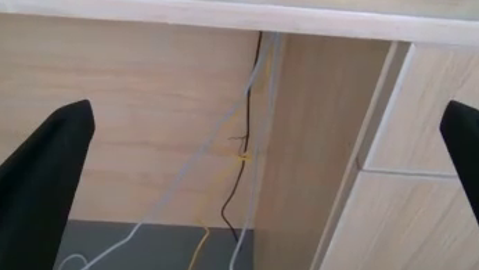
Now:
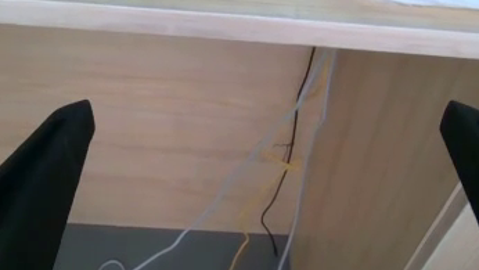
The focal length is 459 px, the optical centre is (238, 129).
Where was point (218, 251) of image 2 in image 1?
[178, 245]
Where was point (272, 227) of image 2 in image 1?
[232, 221]
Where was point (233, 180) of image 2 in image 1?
[192, 174]
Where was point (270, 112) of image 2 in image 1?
[223, 105]
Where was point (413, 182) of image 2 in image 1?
[322, 167]
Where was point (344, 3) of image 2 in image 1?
out of view
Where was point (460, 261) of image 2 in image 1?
[361, 245]
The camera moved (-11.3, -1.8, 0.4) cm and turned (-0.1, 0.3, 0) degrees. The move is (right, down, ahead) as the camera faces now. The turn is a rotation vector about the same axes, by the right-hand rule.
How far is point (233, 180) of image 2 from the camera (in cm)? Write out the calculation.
Same point in image 1: (192, 174)
Lens distortion: small
With the camera's turn undone = (192, 174) rotated by (0.1, -0.3, 0) degrees = (190, 173)
Disparity in x = 190 - 233 = -43 px
Pixels from centre = 190 - 238 = -48 px
Depth = (focal length × move right - pixels from centre × move ahead) / disparity = (459 × (-11.3) - (-48) × 0.4) / (-43) = (-5186.7 - (-19.2)) / (-43) = -5167.5 / (-43) = 120.2 cm
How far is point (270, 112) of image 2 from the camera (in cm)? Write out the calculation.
Same point in image 1: (223, 105)
Lens distortion: small
With the camera's turn undone = (223, 105) rotated by (0.1, -0.3, 0) degrees = (221, 104)
Disparity in x = 221 - 270 = -49 px
Pixels from centre = 221 - 238 = -17 px
Depth = (focal length × move right - pixels from centre × move ahead) / disparity = (459 × (-11.3) - (-17) × 0.4) / (-49) = (-5186.7 - (-6.8)) / (-49) = -5179.9 / (-49) = 105.7 cm
